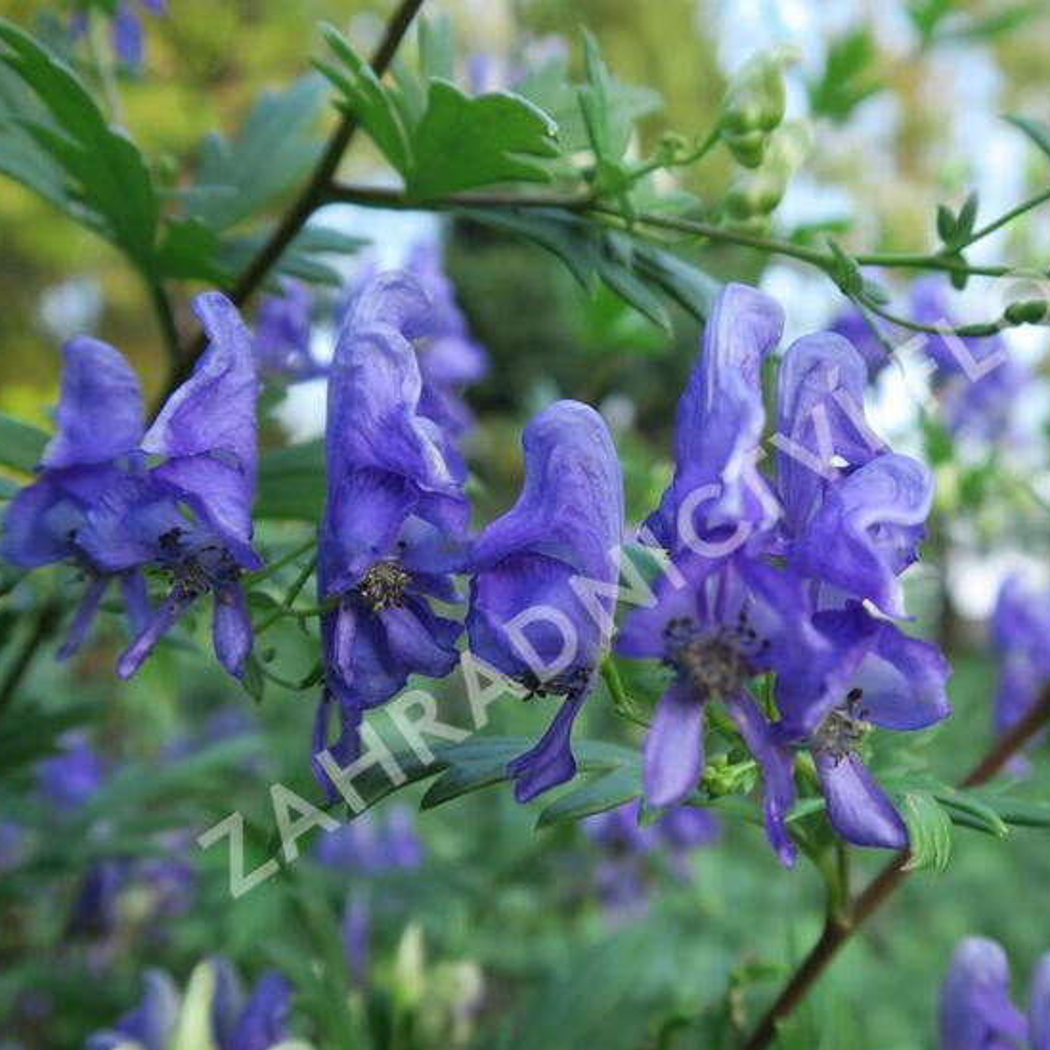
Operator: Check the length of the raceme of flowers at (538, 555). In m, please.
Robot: I'd put the raceme of flowers at (538, 555) at 0.070m.
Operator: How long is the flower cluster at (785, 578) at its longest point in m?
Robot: Around 0.041m, longest side.
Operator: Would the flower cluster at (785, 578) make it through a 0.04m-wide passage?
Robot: Yep.
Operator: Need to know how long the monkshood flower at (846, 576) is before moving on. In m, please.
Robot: Around 0.038m, longest side.
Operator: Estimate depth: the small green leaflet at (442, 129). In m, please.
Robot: The depth is 0.185m.
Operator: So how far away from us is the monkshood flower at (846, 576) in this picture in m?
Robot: 0.155m.
